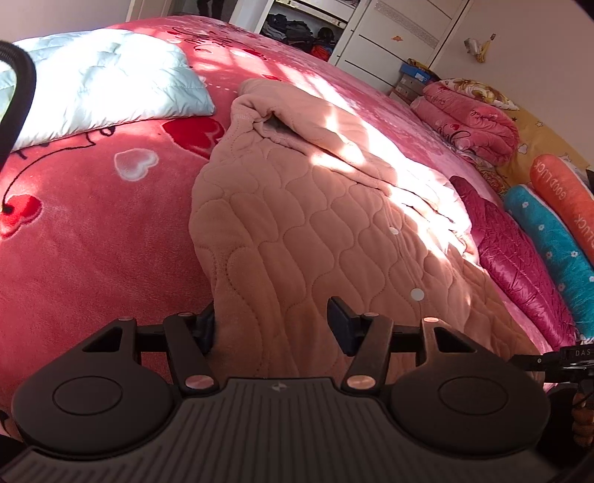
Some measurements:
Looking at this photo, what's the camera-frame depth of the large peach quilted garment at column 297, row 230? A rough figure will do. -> 0.23 m
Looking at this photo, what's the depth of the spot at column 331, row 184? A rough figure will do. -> 0.31 m
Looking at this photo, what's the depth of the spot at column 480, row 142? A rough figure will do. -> 1.08 m
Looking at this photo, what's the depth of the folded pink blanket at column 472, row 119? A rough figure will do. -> 1.04 m
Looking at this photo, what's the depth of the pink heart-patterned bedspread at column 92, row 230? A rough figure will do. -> 0.16 m
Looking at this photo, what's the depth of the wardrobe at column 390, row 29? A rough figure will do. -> 1.84 m
